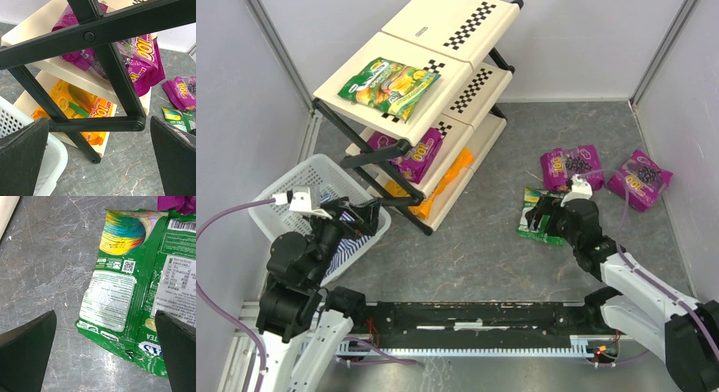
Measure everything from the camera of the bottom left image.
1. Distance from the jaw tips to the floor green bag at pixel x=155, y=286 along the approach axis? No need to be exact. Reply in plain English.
The floor green bag at pixel x=155, y=286 is 0.03 m ahead.
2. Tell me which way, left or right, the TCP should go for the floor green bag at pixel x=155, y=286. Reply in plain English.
Right for the floor green bag at pixel x=155, y=286.
